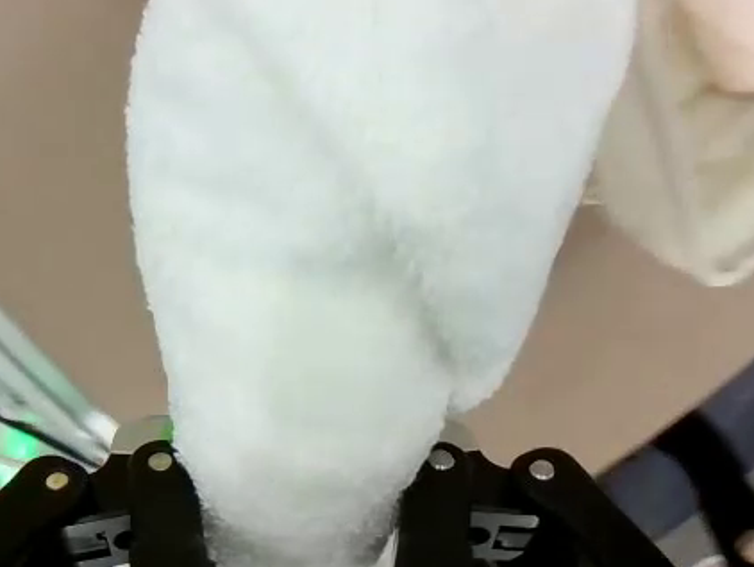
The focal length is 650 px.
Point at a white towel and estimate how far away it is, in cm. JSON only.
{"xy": [386, 36], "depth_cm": 7.6}
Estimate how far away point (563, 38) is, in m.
0.080
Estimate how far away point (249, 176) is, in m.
0.087
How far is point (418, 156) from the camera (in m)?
0.081
